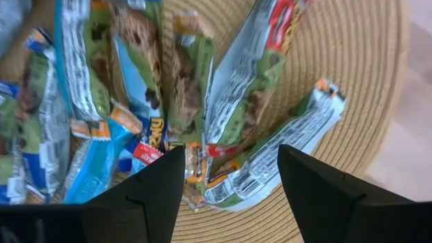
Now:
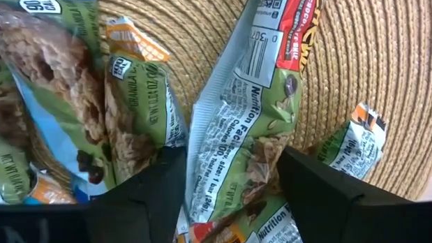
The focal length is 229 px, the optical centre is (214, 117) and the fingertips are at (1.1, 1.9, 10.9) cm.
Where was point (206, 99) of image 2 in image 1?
[223, 68]
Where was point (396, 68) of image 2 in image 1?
[356, 59]
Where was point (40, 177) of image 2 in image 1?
[117, 106]
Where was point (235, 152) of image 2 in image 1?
[238, 101]
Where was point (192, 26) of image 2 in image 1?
[217, 22]
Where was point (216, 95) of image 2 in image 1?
[230, 66]
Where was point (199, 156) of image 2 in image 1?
[216, 103]
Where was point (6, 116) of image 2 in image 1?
[102, 67]
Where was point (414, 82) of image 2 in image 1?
[368, 70]
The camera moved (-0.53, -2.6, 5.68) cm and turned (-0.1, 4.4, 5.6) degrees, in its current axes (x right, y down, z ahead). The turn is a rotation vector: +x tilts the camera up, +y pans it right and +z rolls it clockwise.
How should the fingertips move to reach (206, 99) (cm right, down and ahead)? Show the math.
In image 1: (223, 68)
Lens distortion: small
Without the rotation = (223, 68) rotated by (0.1, -4.4, -5.6) degrees = (201, 68)
Shift in y = 68 - 99 = -31 px
Pixels from centre = 68 - 117 = -49 px
Depth = (focal length × move down - pixels from centre × move ahead) / shift = (229 × (-2.6) - (-49) × 5.68) / (-31) = (-595.4 - (-278.32)) / (-31) = -317.08 / (-31) = 10.2 cm
Right of the camera = (x - centre x) × depth / focal length = (206 - 214) × 10.2 / 229 = -0.4 cm
Down from the camera = (y - centre y) × depth / focal length = (99 - 117) × 10.2 / 229 = -0.8 cm
From the fingertips = (right, down, depth) - fingertips = (-0.4, -0.8, 10.2) - (1.1, 1.9, 10.9) = (-1.5, -2.7, -0.7) cm
Between the fingers? no
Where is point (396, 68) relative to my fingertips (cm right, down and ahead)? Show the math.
In image 1: (356, 59)
Lens distortion: small
Without the rotation = (356, 59) rotated by (0.1, -4.4, -5.6) degrees = (327, 49)
Shift in x = 327 - 396 = -69 px
Pixels from centre = 327 - 214 = 113 px
Depth = (focal length × move right - pixels from centre × move ahead) / shift = (229 × (-0.53) - 113 × 5.68) / (-69) = (-121.37 - 641.84) / (-69) = -763.21 / (-69) = 11.1 cm
Right of the camera ≈ 9.0 cm
Down from the camera ≈ -2.4 cm
From the fingertips = (right, down, depth) - fingertips = (9.0, -2.4, 11.1) - (1.1, 1.9, 10.9) = (7.9, -4.3, 0.2) cm
Between the fingers? no
